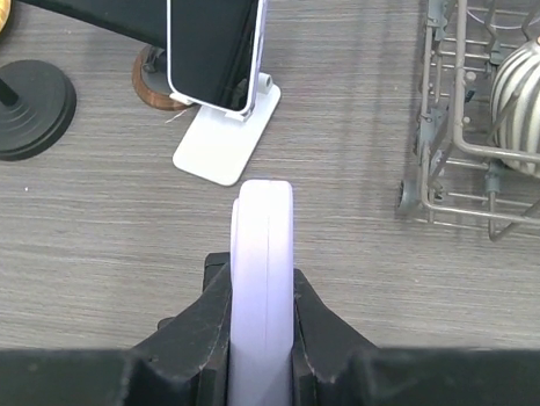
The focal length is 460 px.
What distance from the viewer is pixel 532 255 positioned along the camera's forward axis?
13.66 inches

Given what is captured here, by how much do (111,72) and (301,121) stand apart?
0.676 feet

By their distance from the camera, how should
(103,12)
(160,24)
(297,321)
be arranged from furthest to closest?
1. (160,24)
2. (103,12)
3. (297,321)

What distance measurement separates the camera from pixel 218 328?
9.1cm

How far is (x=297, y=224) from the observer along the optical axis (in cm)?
39.2

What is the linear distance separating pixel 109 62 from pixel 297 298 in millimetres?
439

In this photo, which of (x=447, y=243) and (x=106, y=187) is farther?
(x=106, y=187)

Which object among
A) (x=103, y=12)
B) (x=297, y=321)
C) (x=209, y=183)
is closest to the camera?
(x=297, y=321)

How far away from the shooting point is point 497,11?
38.0cm

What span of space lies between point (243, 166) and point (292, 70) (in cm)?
11.3

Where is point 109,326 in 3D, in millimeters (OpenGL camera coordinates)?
(-132, -102, -368)

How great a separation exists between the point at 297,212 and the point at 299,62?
0.511ft

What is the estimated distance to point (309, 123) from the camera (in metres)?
0.417

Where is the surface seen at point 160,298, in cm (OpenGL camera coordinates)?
(-9.0, -7.9, -37.2)

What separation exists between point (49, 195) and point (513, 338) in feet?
1.351

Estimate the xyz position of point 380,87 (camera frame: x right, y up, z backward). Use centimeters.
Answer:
(10.2, 10.6, -42.2)

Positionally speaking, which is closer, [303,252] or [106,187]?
[303,252]

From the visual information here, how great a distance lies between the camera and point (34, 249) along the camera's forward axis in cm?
40.4

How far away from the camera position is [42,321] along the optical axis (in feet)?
1.236

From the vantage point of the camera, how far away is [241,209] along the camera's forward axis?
0.100m

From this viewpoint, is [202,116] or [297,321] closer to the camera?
[297,321]

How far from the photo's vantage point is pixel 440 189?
33.3 centimetres

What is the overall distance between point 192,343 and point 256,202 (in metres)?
0.034
